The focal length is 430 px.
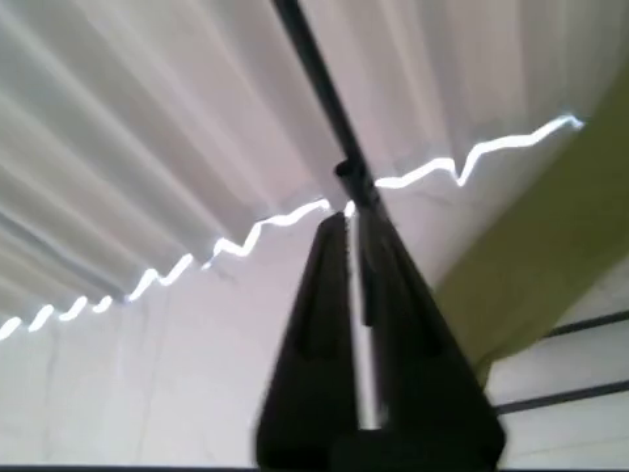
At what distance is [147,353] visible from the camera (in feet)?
4.681

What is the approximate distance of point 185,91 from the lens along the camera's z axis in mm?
1128

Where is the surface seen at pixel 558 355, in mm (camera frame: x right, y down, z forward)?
(541, 266, 932)

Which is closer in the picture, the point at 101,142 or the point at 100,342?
the point at 101,142

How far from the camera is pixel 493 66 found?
1.136m

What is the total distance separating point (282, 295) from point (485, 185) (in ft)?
2.325

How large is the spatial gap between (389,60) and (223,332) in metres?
0.939

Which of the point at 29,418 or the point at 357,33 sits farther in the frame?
the point at 29,418

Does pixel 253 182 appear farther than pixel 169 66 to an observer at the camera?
Yes

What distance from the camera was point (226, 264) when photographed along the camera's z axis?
5.026 ft

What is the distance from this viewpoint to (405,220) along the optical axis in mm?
1318

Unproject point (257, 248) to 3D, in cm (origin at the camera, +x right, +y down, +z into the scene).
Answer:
(-20.4, 4.4, 151.7)

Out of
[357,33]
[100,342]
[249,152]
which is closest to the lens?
[357,33]

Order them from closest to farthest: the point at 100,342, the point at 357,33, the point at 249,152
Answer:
1. the point at 357,33
2. the point at 249,152
3. the point at 100,342

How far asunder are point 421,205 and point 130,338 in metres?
1.103

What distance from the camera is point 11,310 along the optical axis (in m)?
1.702

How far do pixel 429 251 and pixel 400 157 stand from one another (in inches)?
12.85

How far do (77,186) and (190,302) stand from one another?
1.705 ft

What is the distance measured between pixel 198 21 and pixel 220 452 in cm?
108.5

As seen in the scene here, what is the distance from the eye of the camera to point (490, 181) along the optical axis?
50.63 inches

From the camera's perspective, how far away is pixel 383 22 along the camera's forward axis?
103.6 cm

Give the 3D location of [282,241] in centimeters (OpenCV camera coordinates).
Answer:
(-11.3, 2.0, 148.8)

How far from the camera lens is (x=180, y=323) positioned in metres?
1.450
